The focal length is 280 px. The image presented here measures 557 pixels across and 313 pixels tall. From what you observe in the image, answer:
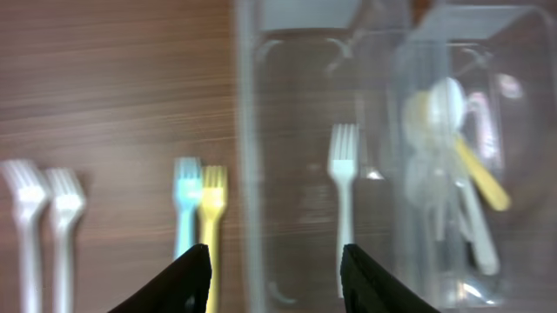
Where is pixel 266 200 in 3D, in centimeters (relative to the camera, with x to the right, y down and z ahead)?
(-1.3, 4.6, 30.0)

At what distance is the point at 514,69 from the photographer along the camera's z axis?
31.9cm

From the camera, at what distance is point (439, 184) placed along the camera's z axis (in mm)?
304

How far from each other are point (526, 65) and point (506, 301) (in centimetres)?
26.5

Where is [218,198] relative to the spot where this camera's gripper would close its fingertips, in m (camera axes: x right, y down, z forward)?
(-0.063, 0.009, 0.200)

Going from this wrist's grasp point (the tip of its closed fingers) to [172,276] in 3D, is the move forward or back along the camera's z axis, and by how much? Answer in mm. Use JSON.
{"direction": "back", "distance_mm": 27}

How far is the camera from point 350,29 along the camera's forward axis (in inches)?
12.37

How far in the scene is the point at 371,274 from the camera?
0.231 feet

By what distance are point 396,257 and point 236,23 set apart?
1.013 ft

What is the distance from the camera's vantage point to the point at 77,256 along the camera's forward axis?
0.290 m

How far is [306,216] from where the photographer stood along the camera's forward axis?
301 mm

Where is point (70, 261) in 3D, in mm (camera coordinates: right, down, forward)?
(-216, 108, 289)

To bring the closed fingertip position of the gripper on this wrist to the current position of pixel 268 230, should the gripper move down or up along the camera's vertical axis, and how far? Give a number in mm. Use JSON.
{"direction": "down", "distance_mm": 44}

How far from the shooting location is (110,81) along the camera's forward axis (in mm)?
302

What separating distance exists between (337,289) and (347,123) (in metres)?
0.177

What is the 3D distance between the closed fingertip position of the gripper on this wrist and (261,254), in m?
0.214

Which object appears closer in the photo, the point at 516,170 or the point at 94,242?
the point at 94,242

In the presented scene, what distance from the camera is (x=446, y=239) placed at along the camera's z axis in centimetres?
30.4

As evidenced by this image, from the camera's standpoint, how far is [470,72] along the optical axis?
0.317 metres

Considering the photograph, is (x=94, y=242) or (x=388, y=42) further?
(x=388, y=42)

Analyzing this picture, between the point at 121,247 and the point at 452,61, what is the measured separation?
414mm

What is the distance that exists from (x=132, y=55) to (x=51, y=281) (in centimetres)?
25.1

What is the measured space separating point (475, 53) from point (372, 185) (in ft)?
0.635

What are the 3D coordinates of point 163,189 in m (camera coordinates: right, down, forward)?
(-0.122, 0.033, 0.297)
